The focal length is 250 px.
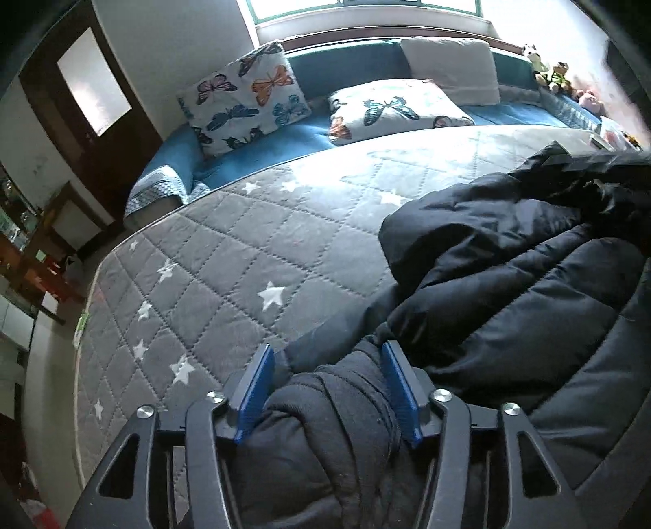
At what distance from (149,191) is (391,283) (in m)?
1.11

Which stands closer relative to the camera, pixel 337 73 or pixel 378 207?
pixel 378 207

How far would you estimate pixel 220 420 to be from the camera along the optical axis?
0.215 ft

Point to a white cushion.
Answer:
(451, 69)

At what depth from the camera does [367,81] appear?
1182 mm

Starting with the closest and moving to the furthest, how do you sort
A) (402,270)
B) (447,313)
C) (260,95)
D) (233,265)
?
(447,313) < (402,270) < (233,265) < (260,95)

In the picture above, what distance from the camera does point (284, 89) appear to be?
3.649 feet

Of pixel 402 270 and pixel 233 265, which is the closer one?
pixel 402 270

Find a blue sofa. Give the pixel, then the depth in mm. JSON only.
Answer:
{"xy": [260, 159], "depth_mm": 1103}

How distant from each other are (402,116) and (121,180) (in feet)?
6.43

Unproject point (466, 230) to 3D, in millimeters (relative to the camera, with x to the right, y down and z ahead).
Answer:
(100, -35, 158)

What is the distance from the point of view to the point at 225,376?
0.19 m

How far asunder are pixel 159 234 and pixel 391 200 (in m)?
0.34

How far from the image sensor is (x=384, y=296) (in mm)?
186

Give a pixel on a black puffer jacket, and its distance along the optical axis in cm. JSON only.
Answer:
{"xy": [508, 293], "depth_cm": 12.5}

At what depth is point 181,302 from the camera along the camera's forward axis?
240 millimetres

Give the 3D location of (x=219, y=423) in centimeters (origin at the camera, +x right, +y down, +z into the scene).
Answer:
(-3.4, 4.6, 6.4)

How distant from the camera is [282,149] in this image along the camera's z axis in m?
1.10

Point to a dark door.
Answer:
(93, 93)

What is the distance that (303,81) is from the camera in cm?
115.2

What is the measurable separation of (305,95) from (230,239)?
1425 mm

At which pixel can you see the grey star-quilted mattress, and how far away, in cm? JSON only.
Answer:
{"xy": [244, 252], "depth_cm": 25.6}
